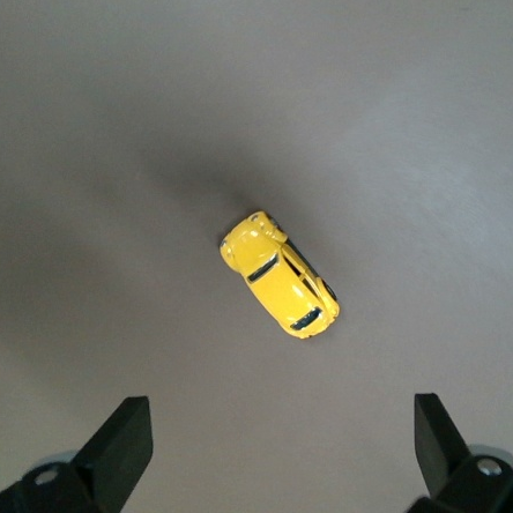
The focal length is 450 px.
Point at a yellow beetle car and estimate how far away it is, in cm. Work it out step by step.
Pixel: (258, 250)
Opposite edges: (237, 226), (325, 329)
Size in pixels = √((325 − 237)² + (329 − 226)²) = 135 px
Real size ≈ 9.8 cm
Depth = focal length × real size ÷ size in pixels = 450 × 9.8 ÷ 135 = 32.7 cm
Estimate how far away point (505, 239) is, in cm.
33.5
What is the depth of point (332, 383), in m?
0.366
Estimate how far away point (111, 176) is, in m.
0.351
